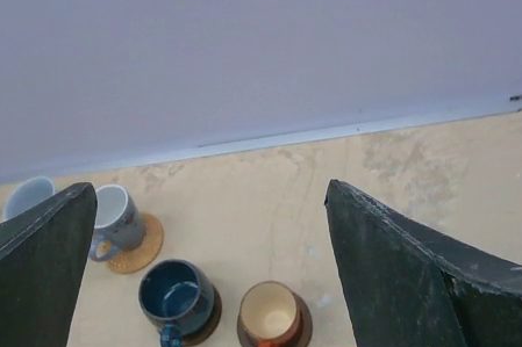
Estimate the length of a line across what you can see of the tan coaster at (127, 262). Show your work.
True span ≈ 9.1 cm
Edge pixels: (121, 273), (159, 222)
Apparent span = √((159 − 121)² + (273 − 222)²) = 64 px
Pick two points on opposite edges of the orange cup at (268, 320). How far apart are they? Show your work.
True span ≈ 6.3 cm
Edge pixels: (245, 332), (299, 307)
Apparent span = √((299 − 245)² + (332 − 307)²) = 60 px
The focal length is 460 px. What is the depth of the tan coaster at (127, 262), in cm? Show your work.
Distance = focal length × true span / apparent span = 460 × 9.1 / 64 = 65.4 cm
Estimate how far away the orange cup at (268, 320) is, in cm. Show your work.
Distance = focal length × true span / apparent span = 460 × 6.3 / 60 = 48.3 cm
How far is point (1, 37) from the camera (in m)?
0.651
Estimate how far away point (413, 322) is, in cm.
8.5
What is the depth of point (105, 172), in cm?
80.4
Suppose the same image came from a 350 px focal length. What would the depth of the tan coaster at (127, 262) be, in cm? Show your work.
Distance = focal length × true span / apparent span = 350 × 9.1 / 64 = 49.8 cm
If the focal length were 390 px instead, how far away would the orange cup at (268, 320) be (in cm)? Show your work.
Distance = focal length × true span / apparent span = 390 × 6.3 / 60 = 41.0 cm
